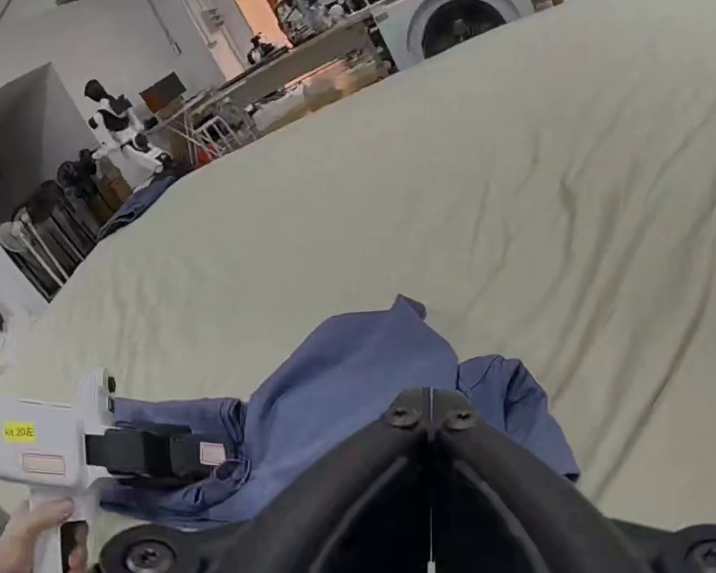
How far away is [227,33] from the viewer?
563.2 cm

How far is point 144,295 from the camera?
0.688 metres

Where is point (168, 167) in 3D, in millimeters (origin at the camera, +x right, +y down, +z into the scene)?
(-1956, -1115, 3755)

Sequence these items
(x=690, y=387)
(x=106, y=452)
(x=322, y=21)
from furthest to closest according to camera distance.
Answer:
(x=322, y=21), (x=106, y=452), (x=690, y=387)

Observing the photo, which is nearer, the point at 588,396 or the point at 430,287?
the point at 588,396

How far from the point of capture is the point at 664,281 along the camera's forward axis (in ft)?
0.720

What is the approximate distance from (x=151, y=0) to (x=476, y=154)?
693.5 cm

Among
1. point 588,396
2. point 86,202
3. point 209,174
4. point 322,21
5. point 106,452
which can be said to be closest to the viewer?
point 588,396

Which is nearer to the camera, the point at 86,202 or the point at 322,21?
the point at 322,21

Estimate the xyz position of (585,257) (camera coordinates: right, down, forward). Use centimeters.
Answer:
(17.0, -1.7, 27.4)

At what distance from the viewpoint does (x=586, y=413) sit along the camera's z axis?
0.672 ft

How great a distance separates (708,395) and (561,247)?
167 millimetres

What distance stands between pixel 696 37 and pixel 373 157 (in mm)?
554

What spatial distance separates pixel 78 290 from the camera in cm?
97.2

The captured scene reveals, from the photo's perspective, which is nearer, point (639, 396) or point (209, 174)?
point (639, 396)

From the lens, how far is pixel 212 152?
456.7 centimetres

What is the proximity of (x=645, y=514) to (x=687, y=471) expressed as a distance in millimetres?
30

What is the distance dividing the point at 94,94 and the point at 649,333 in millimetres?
4547

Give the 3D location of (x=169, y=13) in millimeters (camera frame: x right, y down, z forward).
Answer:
(-3134, -3984, 4949)

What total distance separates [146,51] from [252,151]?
5.802 metres

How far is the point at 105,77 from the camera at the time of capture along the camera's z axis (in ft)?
14.617

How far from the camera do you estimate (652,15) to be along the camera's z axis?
0.497 metres

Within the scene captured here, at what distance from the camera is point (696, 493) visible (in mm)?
138
